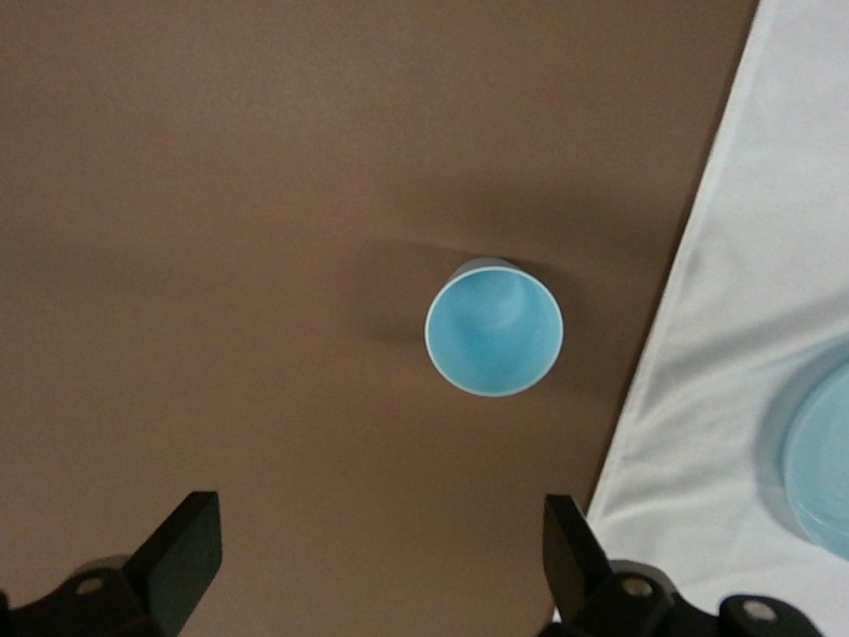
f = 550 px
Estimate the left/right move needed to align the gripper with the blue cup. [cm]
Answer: Right by 6.5 cm
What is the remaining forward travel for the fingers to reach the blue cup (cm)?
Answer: Roughly 23.0 cm
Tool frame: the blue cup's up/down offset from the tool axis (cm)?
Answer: Up by 3.4 cm
